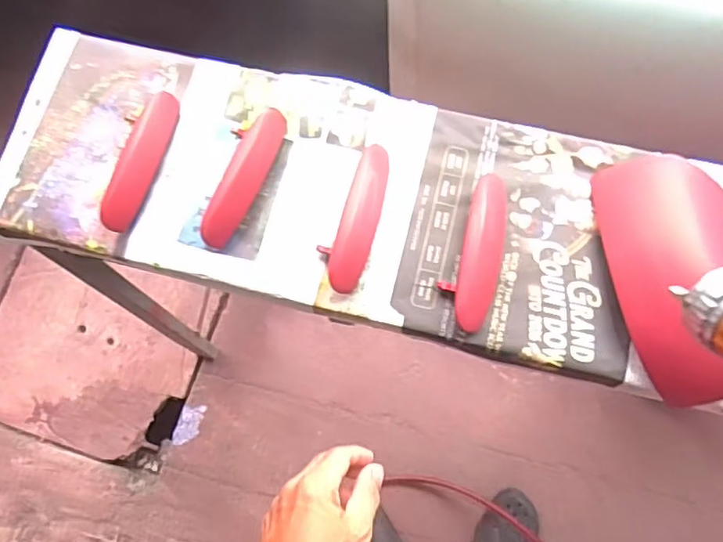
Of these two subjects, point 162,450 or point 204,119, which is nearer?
point 204,119

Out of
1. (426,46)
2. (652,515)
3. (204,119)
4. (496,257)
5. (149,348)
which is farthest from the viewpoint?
(149,348)

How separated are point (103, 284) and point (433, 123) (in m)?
0.535

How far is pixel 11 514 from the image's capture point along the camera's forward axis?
1230 millimetres

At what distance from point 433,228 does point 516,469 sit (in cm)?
80.3

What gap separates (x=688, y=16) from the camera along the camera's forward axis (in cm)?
78.0

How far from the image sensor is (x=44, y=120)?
2.266ft

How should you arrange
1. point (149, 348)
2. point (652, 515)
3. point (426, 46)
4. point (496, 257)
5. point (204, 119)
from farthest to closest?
1. point (149, 348)
2. point (652, 515)
3. point (426, 46)
4. point (204, 119)
5. point (496, 257)

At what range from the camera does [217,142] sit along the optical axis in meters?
0.664

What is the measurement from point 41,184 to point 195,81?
20.9 cm

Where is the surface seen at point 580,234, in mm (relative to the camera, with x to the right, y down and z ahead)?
(229, -38, 621)

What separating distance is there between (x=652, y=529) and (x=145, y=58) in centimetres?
122.8

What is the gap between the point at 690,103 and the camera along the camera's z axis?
87.7 centimetres

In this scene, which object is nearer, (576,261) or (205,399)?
(576,261)

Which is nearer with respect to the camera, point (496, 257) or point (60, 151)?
point (496, 257)

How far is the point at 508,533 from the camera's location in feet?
3.892

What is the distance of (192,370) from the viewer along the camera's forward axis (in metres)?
1.295

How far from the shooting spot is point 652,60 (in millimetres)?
871

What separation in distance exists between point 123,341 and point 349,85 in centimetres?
89.8

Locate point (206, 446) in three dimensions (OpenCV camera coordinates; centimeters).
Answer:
(-32.7, 36.8, 124.8)

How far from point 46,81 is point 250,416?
2.574 feet

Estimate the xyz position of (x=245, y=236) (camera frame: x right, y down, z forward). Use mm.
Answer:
(-125, -37, 639)

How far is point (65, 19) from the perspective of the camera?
126.2cm
